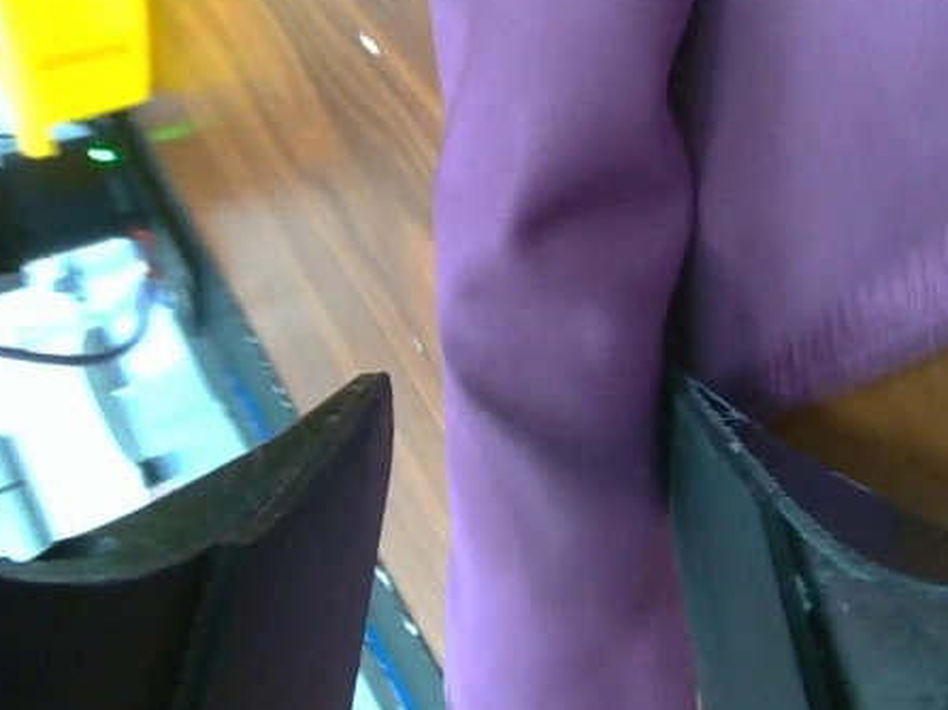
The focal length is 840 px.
Query: If the jaws kept going straight ahead, would they pass within 3 centimetres of the soft plum-purple cloth napkin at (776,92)? Reply YES or NO.
Result: NO.
